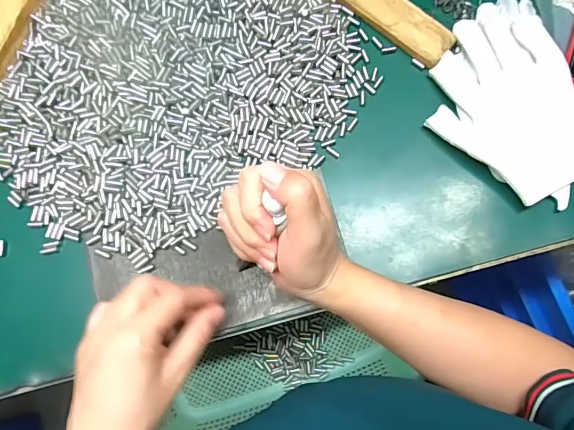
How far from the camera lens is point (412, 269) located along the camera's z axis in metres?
0.332

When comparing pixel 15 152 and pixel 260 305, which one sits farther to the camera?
pixel 15 152

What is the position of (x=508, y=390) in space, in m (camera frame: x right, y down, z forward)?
(0.156, 0.124, 0.281)

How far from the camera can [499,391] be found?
0.280m

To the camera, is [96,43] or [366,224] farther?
[96,43]

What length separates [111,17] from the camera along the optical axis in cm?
38.8

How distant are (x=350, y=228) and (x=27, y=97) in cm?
30.3

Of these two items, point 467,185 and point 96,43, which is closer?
point 467,185

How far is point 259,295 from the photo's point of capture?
0.343 m

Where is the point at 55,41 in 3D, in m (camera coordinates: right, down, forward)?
(-0.202, -0.153, 0.389)

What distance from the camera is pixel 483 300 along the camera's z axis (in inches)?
29.88

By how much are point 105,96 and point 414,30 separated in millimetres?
278

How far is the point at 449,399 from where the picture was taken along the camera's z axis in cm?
23.4

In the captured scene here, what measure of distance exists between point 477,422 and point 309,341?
0.868 feet

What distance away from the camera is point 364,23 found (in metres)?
0.380

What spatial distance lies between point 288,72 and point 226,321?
22.0 cm

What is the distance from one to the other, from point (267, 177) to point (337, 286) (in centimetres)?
9.4

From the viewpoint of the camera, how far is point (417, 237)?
1.111 feet

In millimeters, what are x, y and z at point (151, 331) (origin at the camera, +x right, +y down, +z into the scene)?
(-85, 74, 272)

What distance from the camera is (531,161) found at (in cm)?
33.1

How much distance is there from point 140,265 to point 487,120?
1.036 ft
